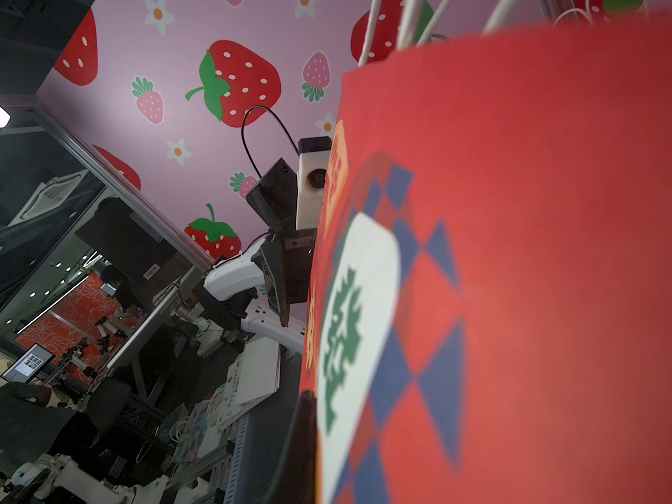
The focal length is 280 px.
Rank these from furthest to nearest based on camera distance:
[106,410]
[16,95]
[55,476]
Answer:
[106,410]
[55,476]
[16,95]

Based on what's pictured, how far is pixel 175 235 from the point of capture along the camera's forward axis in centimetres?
76.7

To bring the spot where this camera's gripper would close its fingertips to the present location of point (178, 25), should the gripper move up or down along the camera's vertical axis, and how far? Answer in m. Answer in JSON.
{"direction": "up", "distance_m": 0.512}

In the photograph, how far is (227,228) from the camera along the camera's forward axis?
791 millimetres

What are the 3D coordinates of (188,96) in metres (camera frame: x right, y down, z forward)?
(-0.355, -0.347, 0.646)

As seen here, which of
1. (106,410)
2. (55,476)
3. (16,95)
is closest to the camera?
(16,95)

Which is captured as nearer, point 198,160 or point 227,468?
point 198,160

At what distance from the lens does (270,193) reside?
33.4cm

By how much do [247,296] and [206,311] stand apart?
0.078 meters

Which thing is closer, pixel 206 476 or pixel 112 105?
pixel 112 105

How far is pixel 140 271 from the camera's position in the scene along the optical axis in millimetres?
849

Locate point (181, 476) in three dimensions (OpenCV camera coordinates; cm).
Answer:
(-48.4, 65.3, 85.8)

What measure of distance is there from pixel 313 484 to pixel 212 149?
76.9 centimetres

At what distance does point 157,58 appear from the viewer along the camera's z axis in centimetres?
60.7

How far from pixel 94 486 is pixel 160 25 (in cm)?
113.2

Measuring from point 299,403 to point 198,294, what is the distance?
0.486 metres

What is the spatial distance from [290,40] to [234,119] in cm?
21.0

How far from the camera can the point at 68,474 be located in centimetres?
73.6

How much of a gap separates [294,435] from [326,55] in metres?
0.736

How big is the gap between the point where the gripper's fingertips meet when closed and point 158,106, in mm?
791

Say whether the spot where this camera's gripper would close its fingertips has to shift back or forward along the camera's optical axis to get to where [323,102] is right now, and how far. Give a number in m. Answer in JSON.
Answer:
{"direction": "forward", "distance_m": 0.586}

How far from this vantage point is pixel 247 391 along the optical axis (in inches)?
34.36

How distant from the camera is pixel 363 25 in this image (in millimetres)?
626

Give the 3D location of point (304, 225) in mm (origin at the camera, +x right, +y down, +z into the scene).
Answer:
(-34, -25, 287)

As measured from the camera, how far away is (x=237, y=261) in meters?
0.471

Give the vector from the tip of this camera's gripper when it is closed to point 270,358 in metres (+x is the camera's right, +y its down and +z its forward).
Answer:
(-0.214, 0.280, 0.830)

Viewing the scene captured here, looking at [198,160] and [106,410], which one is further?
[106,410]
